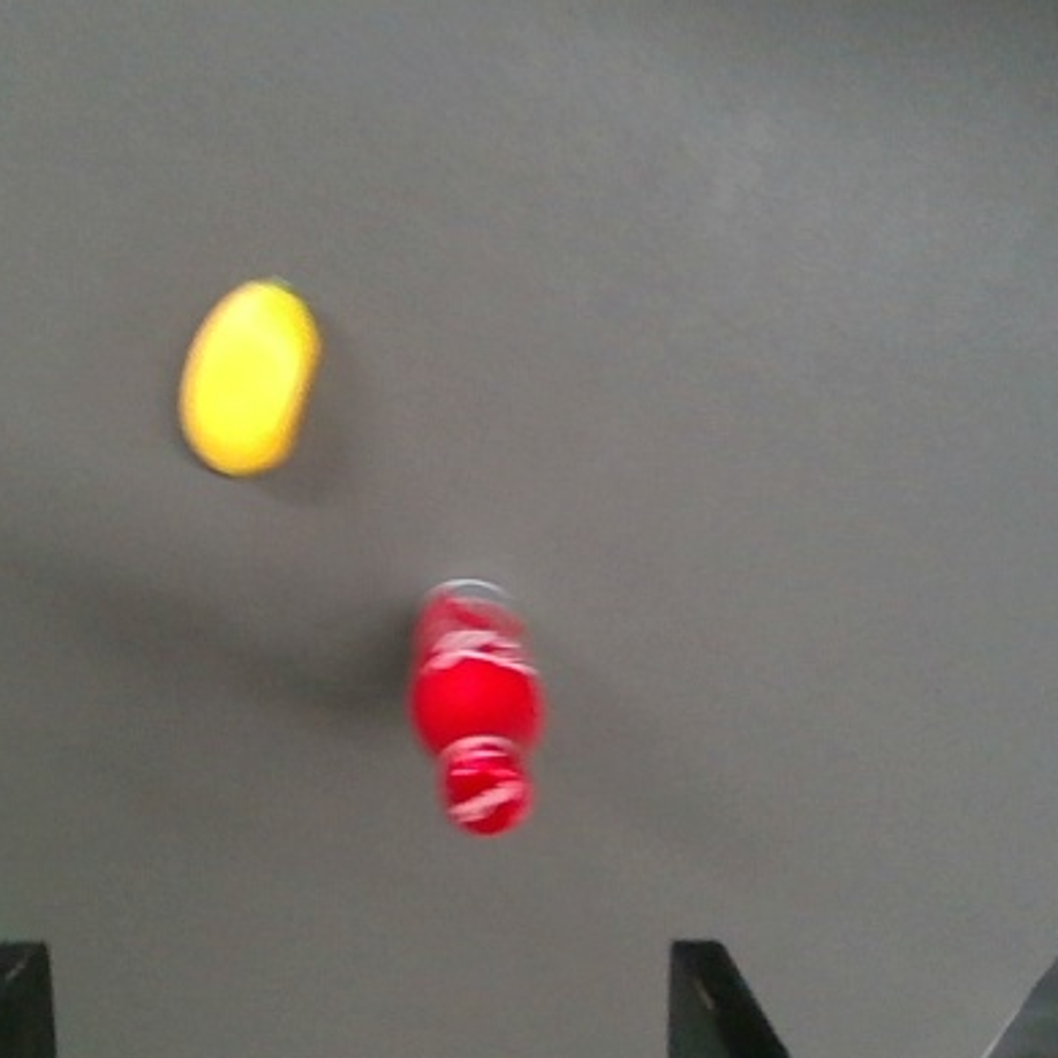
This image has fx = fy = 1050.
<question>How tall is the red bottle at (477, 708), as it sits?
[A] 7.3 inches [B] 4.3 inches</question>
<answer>[A]</answer>
